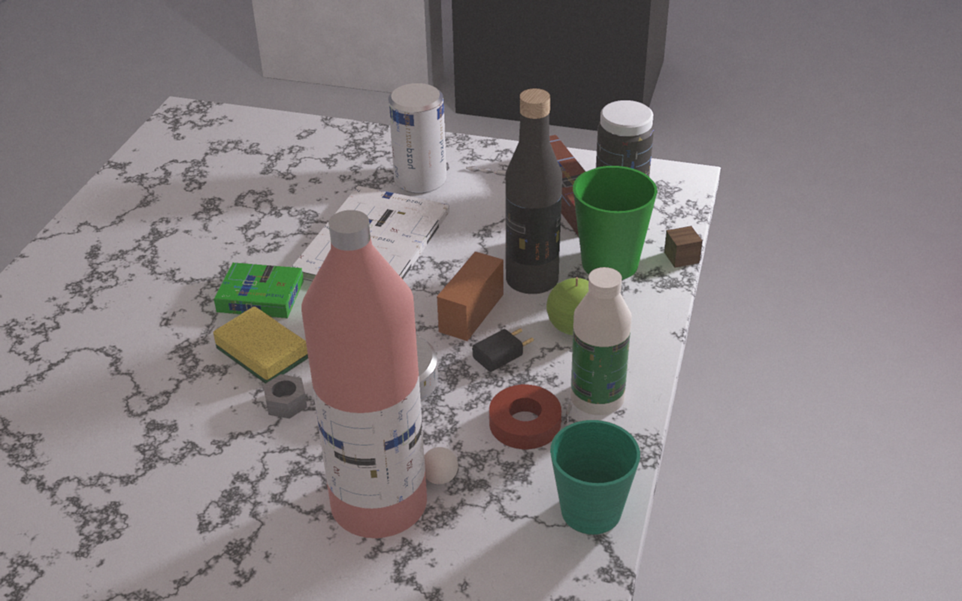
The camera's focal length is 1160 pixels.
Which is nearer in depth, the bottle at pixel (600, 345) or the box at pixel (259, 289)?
bottle
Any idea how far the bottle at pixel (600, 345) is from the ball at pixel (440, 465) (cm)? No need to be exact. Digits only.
19
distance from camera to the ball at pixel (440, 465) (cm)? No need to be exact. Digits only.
105
